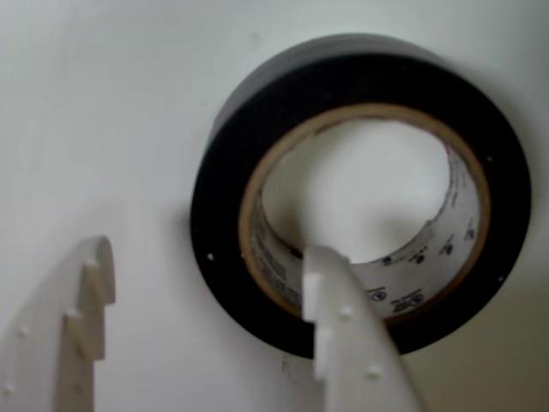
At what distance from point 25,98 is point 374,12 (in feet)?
0.64

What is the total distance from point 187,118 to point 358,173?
102 millimetres

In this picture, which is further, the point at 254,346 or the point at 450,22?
the point at 254,346

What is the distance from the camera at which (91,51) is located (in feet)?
0.36

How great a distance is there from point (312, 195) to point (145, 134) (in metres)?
0.10

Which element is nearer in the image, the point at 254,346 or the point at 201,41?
the point at 201,41

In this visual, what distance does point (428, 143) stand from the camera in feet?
0.38

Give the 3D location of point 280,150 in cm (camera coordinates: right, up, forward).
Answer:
(0.5, 2.4, 9.0)

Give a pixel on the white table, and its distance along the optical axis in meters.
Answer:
(103,112), 0.117 meters

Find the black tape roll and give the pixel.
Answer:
(232, 215)

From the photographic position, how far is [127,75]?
113 mm

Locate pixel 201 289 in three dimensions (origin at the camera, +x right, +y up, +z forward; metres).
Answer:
(-0.045, -0.056, 0.141)

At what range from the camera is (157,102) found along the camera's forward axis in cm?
11.6

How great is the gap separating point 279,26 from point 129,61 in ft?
0.27

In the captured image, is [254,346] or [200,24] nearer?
[200,24]

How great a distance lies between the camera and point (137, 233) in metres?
0.13

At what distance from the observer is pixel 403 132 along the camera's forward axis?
115 millimetres

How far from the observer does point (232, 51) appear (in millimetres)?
109

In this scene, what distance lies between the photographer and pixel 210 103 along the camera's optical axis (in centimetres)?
11.5
